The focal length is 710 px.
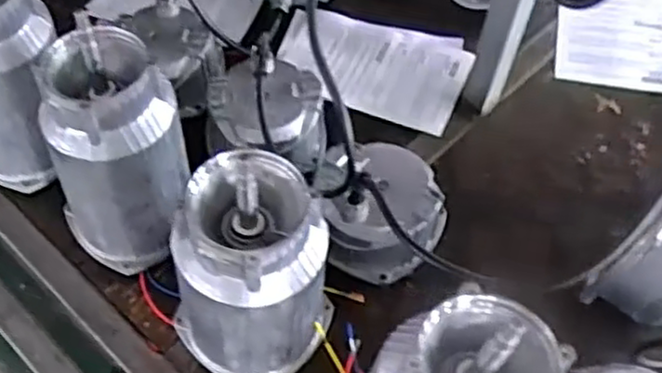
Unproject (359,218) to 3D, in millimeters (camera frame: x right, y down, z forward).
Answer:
(25, 31, 686)

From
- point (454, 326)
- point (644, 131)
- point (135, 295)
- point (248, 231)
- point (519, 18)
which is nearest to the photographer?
point (454, 326)

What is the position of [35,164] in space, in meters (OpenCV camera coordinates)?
(-0.320, -0.026, 0.748)

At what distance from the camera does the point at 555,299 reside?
0.707 meters

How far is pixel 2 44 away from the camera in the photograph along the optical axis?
2.102 feet

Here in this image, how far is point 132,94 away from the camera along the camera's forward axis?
57.4cm

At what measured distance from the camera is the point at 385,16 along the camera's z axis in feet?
3.299

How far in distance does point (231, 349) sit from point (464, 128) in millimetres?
401

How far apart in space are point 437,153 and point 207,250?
15.59 inches

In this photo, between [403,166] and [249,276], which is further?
[403,166]

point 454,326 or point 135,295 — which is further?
point 135,295

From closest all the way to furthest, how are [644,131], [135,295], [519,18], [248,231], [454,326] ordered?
[454,326] → [248,231] → [135,295] → [519,18] → [644,131]

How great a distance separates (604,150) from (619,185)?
5.2cm

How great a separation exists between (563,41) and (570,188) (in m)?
0.232

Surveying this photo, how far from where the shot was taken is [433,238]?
757 mm

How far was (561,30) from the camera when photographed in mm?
968

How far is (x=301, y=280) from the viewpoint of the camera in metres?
0.530

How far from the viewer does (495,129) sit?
2.811 ft

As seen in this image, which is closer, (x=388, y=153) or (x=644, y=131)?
(x=388, y=153)

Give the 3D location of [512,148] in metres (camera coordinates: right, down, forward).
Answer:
(0.196, -0.038, 0.844)

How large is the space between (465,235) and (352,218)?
0.458 ft

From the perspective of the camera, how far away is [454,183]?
80.5 cm

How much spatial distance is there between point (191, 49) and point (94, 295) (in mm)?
295
